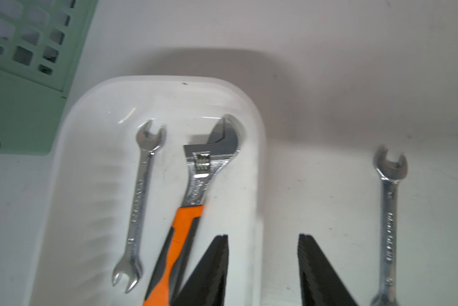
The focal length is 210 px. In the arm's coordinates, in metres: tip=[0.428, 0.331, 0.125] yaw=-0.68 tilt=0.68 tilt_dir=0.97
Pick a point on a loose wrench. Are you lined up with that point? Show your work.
Loose wrench: at (389, 225)
Spot straight below the gripper: (267, 210)
Gap right in the picture ≈ 0.115 m
Gap up in the picture ≈ -0.011 m
Picture right, in the arm's axes = (cos(yaw), sin(yaw)) = (cos(-0.68), sin(-0.68)) = (0.778, -0.629)
Picture up, in the arm's axes = (-sin(yaw), cos(yaw)) = (0.629, 0.778)
Move = gap right × picture right + gap up × picture up = 0.115 × (0.778, -0.629) + (-0.011) × (0.629, 0.778) = (0.083, -0.081) m
Target = tip + move = (0.428, 0.331) + (0.083, -0.081) = (0.511, 0.250) m
Length of the move = √(0.083² + (-0.081)²) = 0.116 m
Lined up (within 0.02 m)? 0.116 ≥ 0.02, so no
